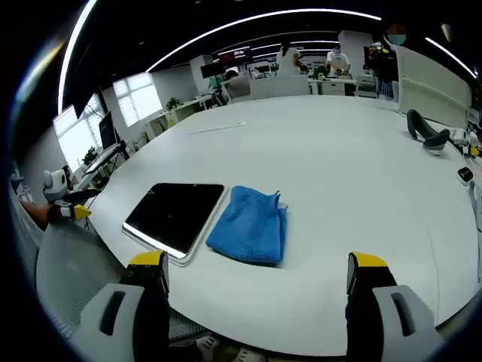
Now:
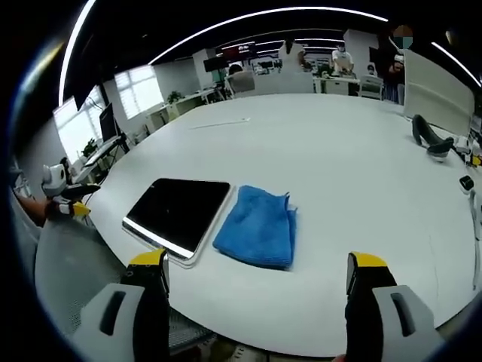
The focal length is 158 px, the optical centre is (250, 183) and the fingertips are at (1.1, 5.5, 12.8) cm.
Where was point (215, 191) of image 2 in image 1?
[210, 193]
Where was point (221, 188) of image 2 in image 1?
[216, 190]
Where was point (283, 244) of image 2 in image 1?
[273, 241]
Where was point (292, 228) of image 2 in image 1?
[283, 226]
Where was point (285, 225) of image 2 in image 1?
[276, 223]
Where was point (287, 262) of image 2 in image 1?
[277, 258]
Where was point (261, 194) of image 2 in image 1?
[253, 194]
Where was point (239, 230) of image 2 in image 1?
[231, 228]
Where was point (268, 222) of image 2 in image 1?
[258, 220]
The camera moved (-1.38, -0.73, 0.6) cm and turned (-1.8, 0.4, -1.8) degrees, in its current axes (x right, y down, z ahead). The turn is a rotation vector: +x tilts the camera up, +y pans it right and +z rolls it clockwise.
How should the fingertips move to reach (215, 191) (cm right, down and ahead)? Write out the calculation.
Same point in image 1: (210, 193)
Lens distortion: small
Corrected for the turn = (210, 193) rotated by (1.8, -0.4, 1.8) degrees = (209, 187)
Disparity in x = 209 - 215 = -6 px, too small to triangulate
Estimated depth ≈ 27.4 cm
Right of the camera = (x - centre x) · depth / focal length = (215 - 250) · 27.4 / 158 = -6.1 cm
Down from the camera = (y - centre y) · depth / focal length = (191 - 183) · 27.4 / 158 = 1.4 cm
Offset = (right, down, depth) - fingertips = (-6.1, 1.4, 27.4) - (1.1, 5.5, 12.8) = (-7.2, -4.1, 14.6) cm
Between the fingers? no
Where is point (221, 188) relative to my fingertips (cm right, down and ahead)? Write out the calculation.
Same point in image 1: (216, 190)
Lens distortion: small
Corrected for the turn = (216, 190) rotated by (1.8, -0.4, 1.8) degrees = (215, 184)
Disparity in x = 215 - 221 = -6 px, too small to triangulate
Estimated depth ≈ 27.9 cm
Right of the camera = (x - centre x) · depth / focal length = (221 - 250) · 27.9 / 158 = -5.1 cm
Down from the camera = (y - centre y) · depth / focal length = (188 - 183) · 27.9 / 158 = 0.9 cm
Offset = (right, down, depth) - fingertips = (-5.1, 0.9, 27.9) - (1.1, 5.5, 12.8) = (-6.2, -4.6, 15.1) cm
Between the fingers? no
